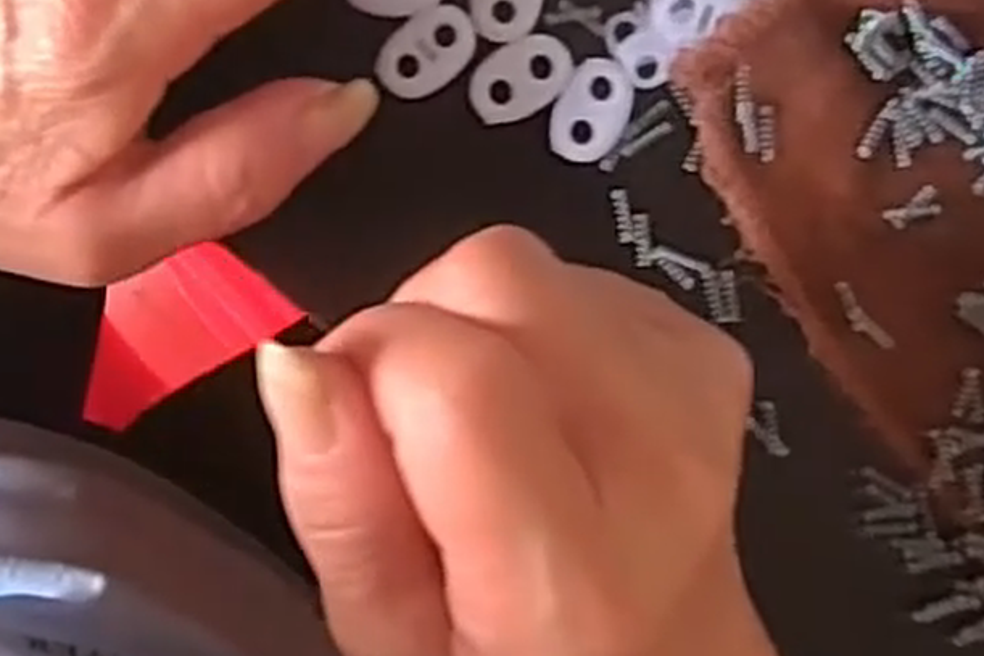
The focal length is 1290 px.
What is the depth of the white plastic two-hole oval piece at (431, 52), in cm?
27.7
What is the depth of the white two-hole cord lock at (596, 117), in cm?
27.9
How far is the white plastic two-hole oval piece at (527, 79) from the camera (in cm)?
27.8
